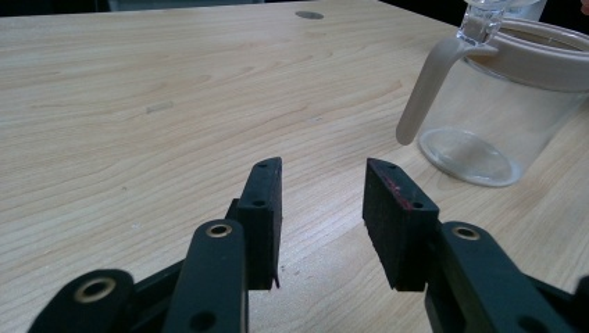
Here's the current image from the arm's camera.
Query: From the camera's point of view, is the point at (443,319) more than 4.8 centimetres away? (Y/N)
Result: Y
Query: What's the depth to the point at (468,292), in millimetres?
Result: 54 millimetres
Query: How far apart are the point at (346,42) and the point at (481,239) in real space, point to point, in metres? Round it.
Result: 0.41 metres
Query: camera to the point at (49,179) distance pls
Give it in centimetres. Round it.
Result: 17 centimetres
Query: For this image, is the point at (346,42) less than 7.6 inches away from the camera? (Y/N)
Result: N
